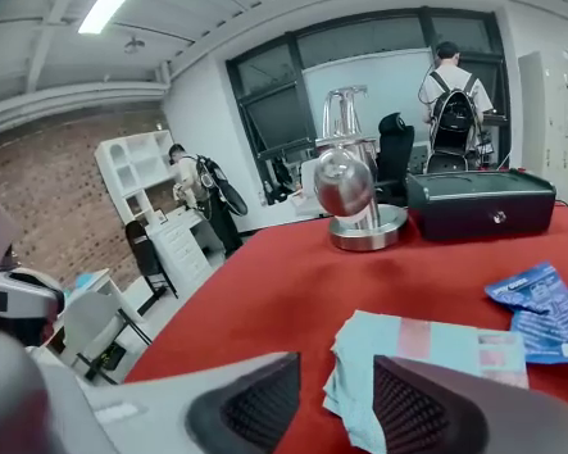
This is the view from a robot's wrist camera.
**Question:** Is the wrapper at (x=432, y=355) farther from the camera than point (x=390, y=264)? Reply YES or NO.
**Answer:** NO

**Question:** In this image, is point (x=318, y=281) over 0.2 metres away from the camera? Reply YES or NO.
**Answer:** YES

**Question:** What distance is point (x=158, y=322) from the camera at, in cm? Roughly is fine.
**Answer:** 179 centimetres

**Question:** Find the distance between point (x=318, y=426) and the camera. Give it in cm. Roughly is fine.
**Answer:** 9 centimetres

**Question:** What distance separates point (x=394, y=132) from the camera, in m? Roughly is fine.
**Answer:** 1.39 metres

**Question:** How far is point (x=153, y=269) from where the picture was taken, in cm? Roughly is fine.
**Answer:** 206 centimetres

